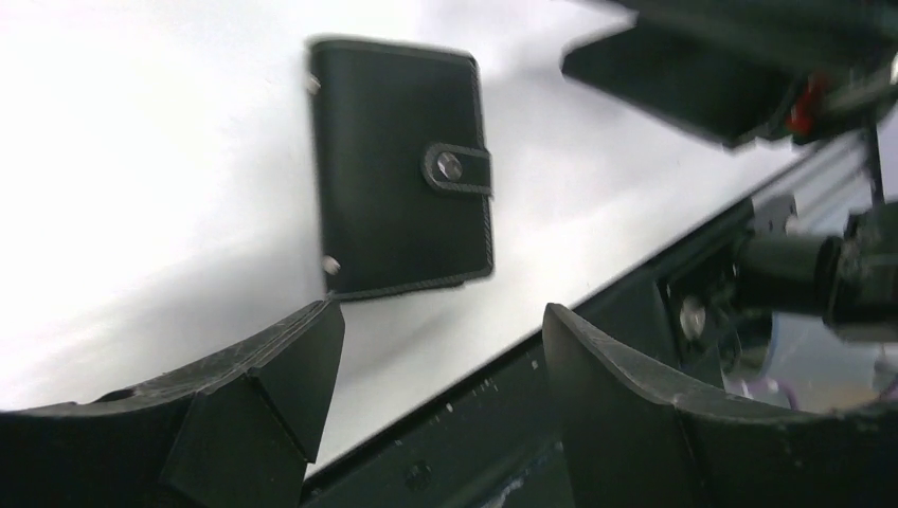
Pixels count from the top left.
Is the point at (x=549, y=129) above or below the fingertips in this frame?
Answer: Above
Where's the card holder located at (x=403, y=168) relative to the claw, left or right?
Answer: Left
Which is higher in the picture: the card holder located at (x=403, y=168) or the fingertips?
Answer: The card holder located at (x=403, y=168)
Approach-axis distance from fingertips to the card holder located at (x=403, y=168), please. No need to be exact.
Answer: Approximately 7 cm
